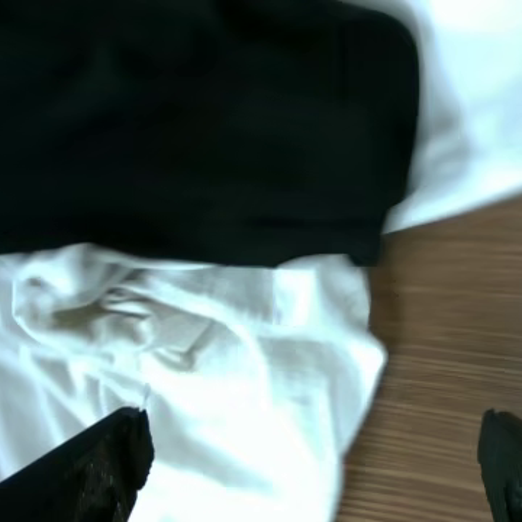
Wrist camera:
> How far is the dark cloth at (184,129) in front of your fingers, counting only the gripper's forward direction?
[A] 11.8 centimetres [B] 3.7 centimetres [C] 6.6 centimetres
[A]
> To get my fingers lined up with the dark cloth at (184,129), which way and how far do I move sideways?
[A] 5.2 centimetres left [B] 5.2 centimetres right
[A]
